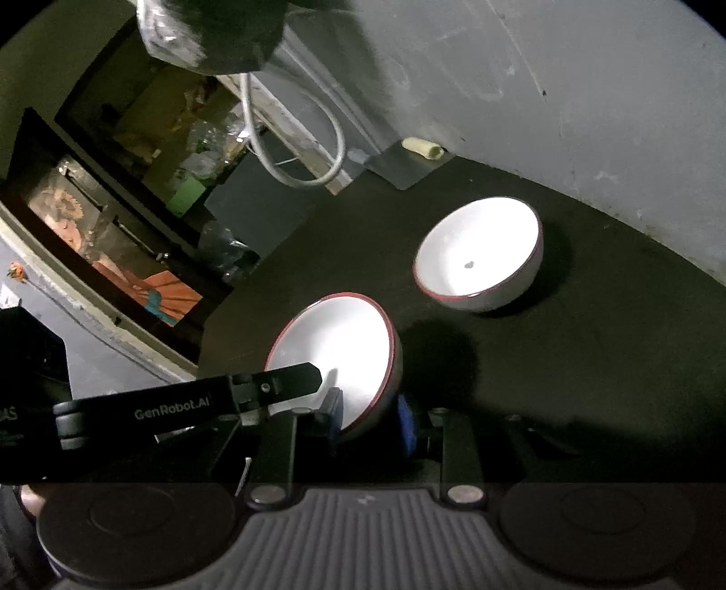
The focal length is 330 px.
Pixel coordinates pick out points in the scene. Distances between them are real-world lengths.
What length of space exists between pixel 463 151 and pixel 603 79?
0.764ft

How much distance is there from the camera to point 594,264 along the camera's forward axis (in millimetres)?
146

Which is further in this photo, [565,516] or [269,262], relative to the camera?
[269,262]

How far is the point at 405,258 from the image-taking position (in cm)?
26.1

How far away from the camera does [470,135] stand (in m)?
0.276

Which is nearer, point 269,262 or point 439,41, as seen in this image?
point 439,41

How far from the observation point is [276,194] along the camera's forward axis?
1.060 m

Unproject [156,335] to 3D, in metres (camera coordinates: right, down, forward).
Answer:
(-0.651, 0.068, 0.897)

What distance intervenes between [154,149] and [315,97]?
1580 millimetres

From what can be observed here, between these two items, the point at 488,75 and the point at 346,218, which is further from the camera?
the point at 346,218

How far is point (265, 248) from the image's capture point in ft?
3.818

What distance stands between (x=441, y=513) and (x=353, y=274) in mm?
260

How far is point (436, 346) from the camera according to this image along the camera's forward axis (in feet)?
0.619

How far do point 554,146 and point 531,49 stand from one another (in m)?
0.074

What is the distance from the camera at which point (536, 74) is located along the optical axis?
0.136 metres

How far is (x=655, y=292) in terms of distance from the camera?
114 mm

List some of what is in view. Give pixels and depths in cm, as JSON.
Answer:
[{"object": "wall", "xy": [567, 91], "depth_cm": 12.6}]

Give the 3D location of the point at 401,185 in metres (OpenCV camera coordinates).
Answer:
(0.037, -0.138, 0.345)
